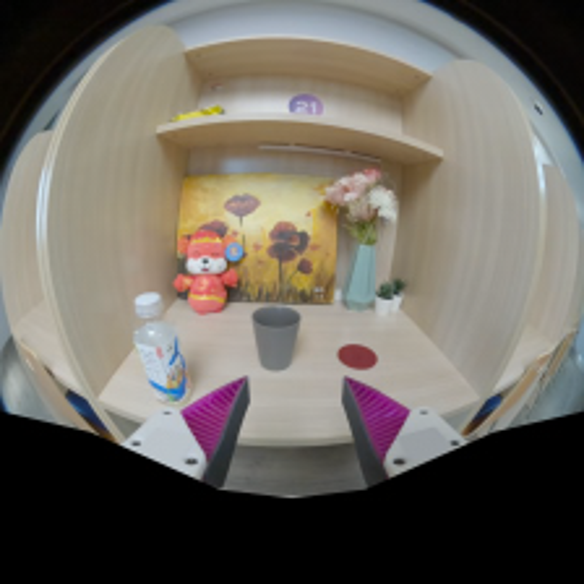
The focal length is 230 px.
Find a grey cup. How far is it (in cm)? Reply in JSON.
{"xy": [275, 335], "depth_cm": 37.1}
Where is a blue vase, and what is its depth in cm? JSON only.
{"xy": [361, 269], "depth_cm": 63.6}
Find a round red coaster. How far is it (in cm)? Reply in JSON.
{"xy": [358, 355], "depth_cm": 47.0}
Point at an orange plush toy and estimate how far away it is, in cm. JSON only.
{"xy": [207, 269], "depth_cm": 56.4}
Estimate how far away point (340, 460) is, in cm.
85.2
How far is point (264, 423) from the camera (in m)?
0.300
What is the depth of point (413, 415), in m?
0.088
